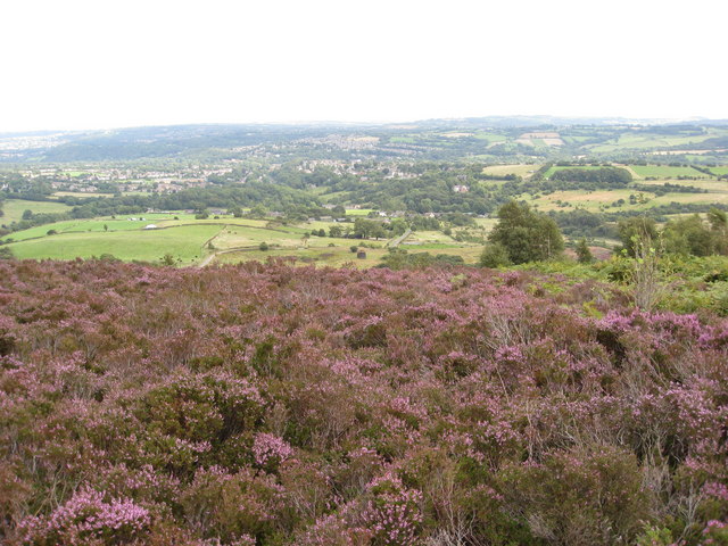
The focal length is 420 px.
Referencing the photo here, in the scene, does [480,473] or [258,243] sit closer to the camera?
[480,473]

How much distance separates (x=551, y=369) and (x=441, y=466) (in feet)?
8.13

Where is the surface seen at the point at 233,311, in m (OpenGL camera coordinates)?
(-2.71, -0.79, -8.81)

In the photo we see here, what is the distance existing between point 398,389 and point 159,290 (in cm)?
836

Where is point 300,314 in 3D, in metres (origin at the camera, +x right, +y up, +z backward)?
(-1.27, -0.83, -8.50)

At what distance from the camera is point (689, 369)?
4758 mm

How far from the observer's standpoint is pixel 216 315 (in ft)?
27.4

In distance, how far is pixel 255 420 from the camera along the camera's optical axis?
4621 millimetres

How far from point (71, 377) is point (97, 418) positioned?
164cm

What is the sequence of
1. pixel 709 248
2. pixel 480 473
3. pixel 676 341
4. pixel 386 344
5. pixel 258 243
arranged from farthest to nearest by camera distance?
pixel 258 243 → pixel 709 248 → pixel 386 344 → pixel 676 341 → pixel 480 473

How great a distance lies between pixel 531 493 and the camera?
125 inches

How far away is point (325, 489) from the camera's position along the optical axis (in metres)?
3.62

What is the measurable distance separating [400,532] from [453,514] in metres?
0.46

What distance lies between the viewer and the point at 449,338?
692 cm

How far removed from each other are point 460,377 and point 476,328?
1.25m

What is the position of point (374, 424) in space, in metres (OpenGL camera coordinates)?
(0.11, -1.61, -4.48)

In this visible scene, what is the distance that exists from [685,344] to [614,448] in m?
3.26

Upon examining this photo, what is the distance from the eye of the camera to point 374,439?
4293 mm

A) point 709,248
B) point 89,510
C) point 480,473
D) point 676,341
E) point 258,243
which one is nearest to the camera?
point 89,510

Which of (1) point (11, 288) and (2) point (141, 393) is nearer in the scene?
(2) point (141, 393)

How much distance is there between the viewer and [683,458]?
3629mm

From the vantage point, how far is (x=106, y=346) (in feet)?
22.0
